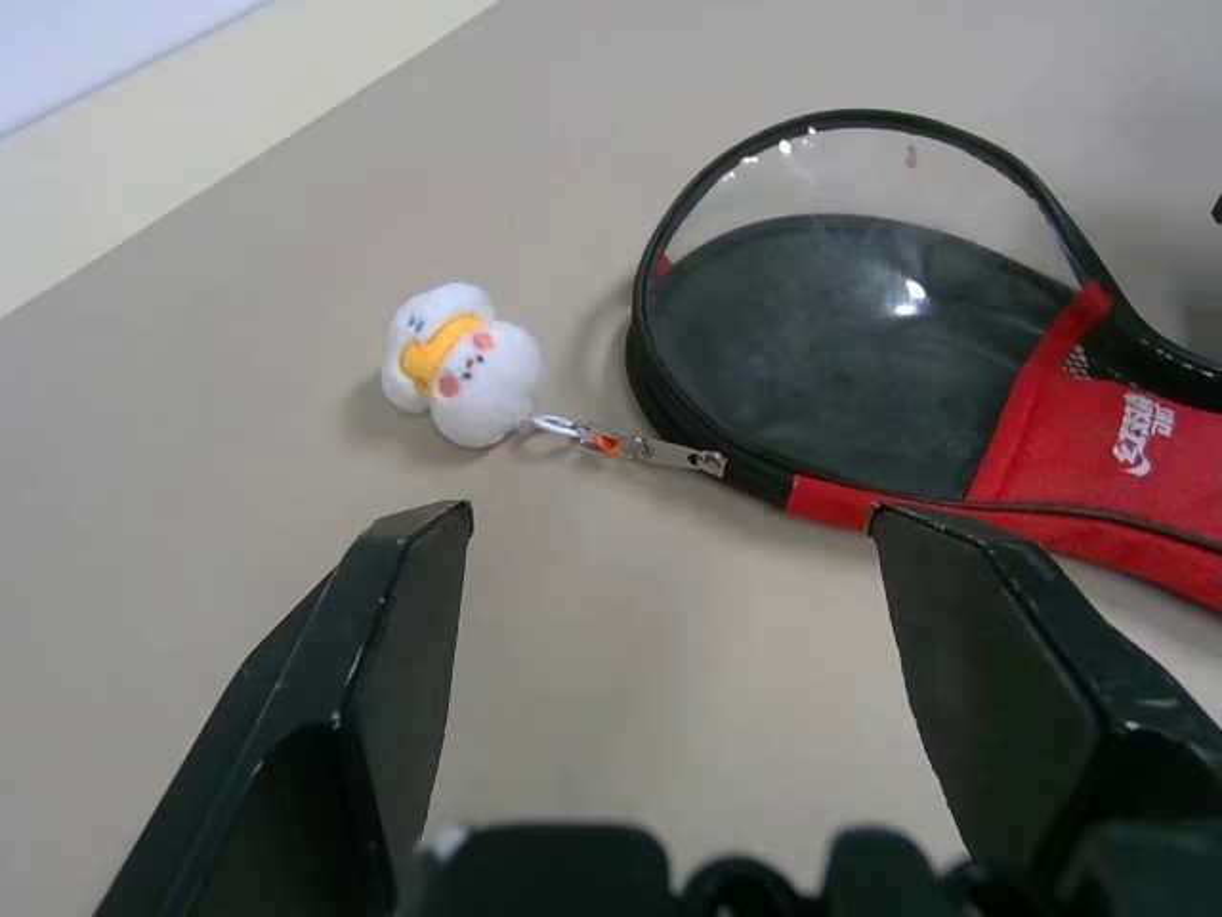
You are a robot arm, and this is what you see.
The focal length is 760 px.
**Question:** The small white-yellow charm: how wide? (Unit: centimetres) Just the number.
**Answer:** 5.7

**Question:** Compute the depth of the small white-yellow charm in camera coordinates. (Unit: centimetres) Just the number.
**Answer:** 24.3

